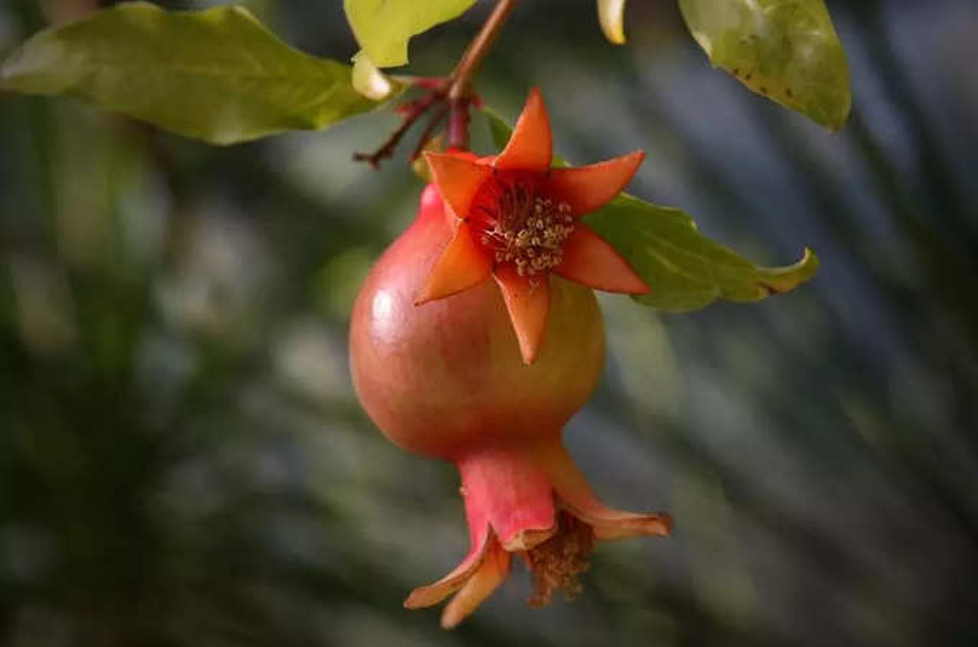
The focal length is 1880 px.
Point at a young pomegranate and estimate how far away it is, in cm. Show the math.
Pixel: (492, 368)
Opposite edges: (501, 580), (531, 92)
Apparent size = √((531 - 501)² + (580 - 92)²) = 489 px
Real size ≈ 6.1 cm
Distance from the camera = focal length · real size / apparent size = 1880 · 6.1 / 489 = 23.5 cm
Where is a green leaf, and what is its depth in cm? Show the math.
Pixel: (678, 252)
Opposite edges: (482, 111), (781, 292)
Apparent size = √((781 - 482)² + (292 - 111)²) = 350 px
Real size ≈ 4.7 cm
Distance from the camera = focal length · real size / apparent size = 1880 · 4.7 / 350 = 25.2 cm
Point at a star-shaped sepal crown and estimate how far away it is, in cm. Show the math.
Pixel: (527, 225)
Opposite edges: (529, 92), (532, 360)
Apparent size = √((532 - 529)² + (360 - 92)²) = 268 px
Real size ≈ 3.2 cm
Distance from the camera = focal length · real size / apparent size = 1880 · 3.2 / 268 = 22.4 cm
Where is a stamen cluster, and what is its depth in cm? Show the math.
Pixel: (527, 230)
Opposite edges: (486, 207), (563, 255)
Apparent size = √((563 - 486)² + (255 - 207)²) = 91 px
Real size ≈ 1.1 cm
Distance from the camera = focal length · real size / apparent size = 1880 · 1.1 / 91 = 22.7 cm
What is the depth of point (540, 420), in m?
0.241
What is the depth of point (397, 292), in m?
0.235
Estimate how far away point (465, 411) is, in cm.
23.6
